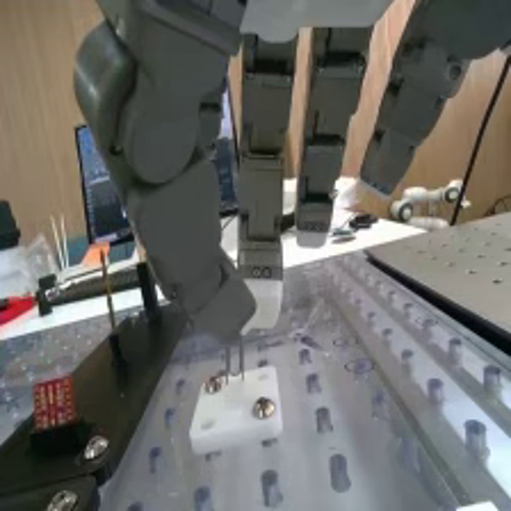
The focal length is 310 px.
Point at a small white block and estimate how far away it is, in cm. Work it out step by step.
Pixel: (224, 418)
Endpoints: (193, 419), (280, 400)
Apparent size = √((280 − 193)² + (419 − 400)²) = 89 px
Real size ≈ 3.9 cm
Depth = focal length × real size ÷ apparent size = 310 × 3.9 ÷ 89 = 13.6 cm
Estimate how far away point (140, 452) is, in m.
0.14
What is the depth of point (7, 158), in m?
2.64
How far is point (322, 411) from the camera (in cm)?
13.5
